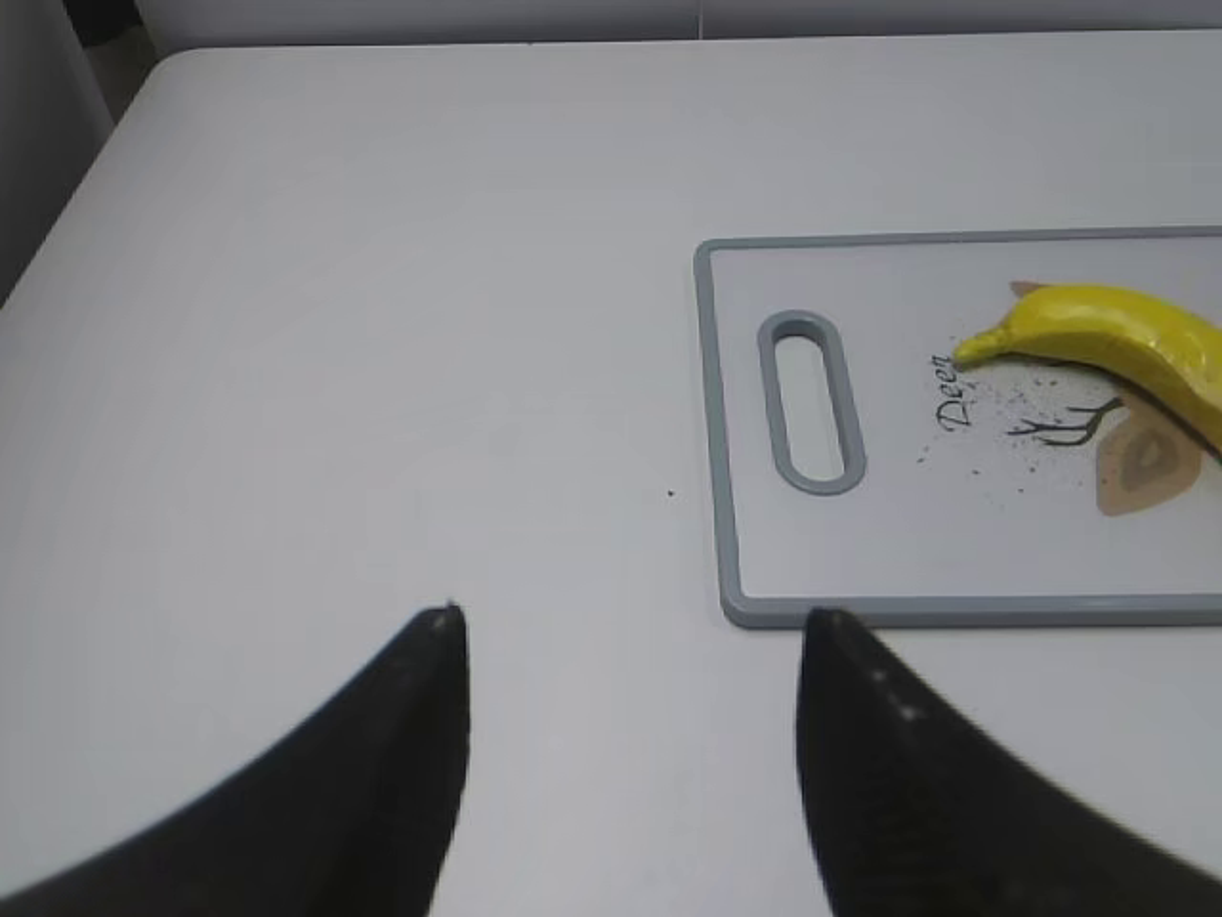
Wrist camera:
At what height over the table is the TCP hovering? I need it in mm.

The tips are 227 mm up.

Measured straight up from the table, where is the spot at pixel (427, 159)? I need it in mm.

Its height is 0 mm.

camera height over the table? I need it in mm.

The camera is at 341 mm.

